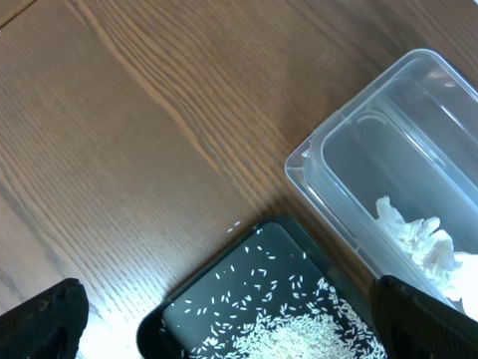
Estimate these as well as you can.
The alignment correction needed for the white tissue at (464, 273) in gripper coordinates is 22 centimeters to the right and 14 centimeters down.
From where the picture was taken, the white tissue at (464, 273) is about 30 centimeters away.
